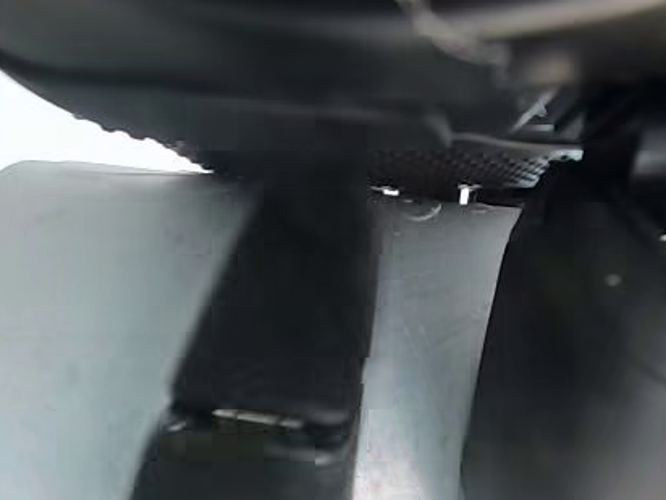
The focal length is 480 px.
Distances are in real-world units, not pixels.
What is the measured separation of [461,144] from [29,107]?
0.172 metres

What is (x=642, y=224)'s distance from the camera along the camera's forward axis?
46 mm

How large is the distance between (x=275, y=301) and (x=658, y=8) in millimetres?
51

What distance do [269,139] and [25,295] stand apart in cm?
4.5

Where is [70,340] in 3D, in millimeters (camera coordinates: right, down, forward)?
(-38, 14, 75)

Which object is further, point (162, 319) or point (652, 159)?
point (162, 319)

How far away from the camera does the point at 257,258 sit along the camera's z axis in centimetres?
7.0

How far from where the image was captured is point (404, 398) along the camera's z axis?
74 mm

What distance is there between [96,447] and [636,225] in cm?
7.8

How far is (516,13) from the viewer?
0.144 ft

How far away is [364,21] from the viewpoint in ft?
0.155

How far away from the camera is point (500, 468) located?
0.062 meters

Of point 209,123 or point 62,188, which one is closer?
point 209,123

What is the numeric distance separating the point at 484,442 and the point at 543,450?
0.013 m

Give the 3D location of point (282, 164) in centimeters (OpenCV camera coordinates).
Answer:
(-0.7, -1.3, 7.6)

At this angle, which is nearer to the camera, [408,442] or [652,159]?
[652,159]

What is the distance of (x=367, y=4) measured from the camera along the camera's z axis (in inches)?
1.81

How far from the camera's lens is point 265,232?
73mm

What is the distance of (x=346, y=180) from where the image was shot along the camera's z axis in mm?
81

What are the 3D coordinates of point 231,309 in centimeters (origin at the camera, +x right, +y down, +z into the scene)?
(-1.3, 0.8, 6.5)

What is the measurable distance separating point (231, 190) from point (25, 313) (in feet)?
0.116
